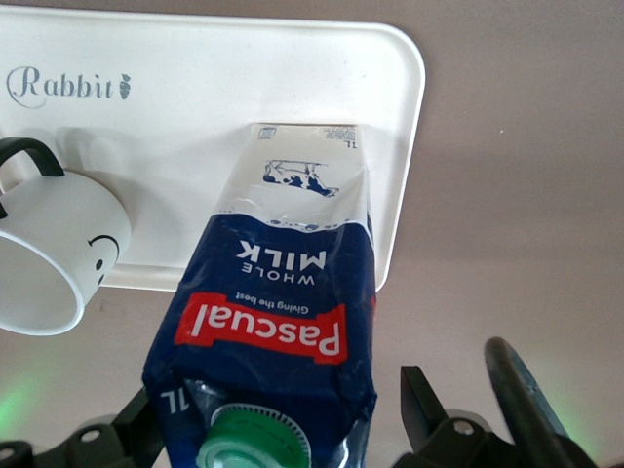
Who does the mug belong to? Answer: Can't tell from the photo.
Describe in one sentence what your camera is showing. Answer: A blue and white carton of Pascual whole milk with a green cap is in front of a white tray, with a white mug to the left and black gripper parts at the bottom of the view.
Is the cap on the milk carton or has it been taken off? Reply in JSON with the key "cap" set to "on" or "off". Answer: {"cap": "on"}
How much distance separates the camera from the tray near <195, 117>? Reply in plain English. Answer: Roughly 0.261 metres from the viewpoint.
